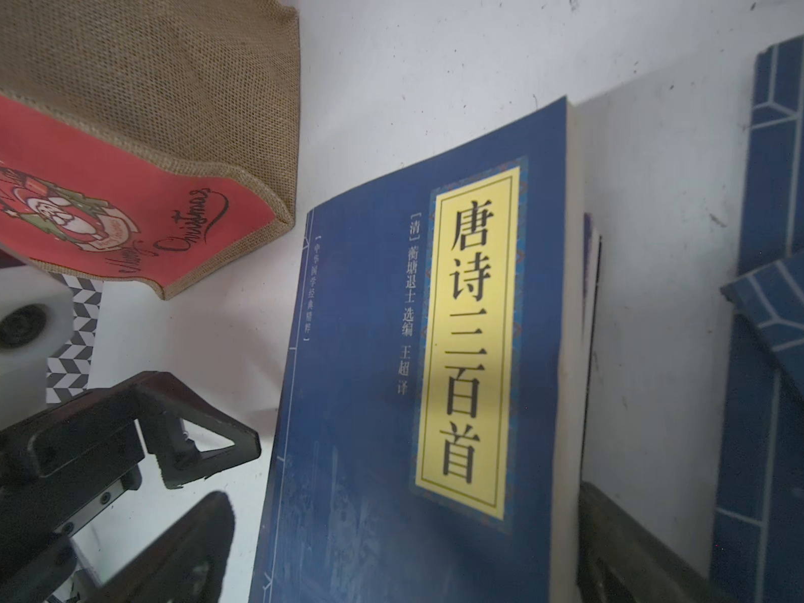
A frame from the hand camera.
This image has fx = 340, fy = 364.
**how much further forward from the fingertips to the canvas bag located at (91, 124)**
Around 4.6 inches.

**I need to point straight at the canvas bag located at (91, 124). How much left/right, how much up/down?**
Left 5.3 inches, then up 3.6 inches.

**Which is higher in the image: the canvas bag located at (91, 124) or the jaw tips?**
The canvas bag located at (91, 124).

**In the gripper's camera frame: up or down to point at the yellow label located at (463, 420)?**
Up.

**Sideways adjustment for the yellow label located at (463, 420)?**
Right 0.9 inches.

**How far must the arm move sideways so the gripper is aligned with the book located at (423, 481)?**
Right 0.6 inches.

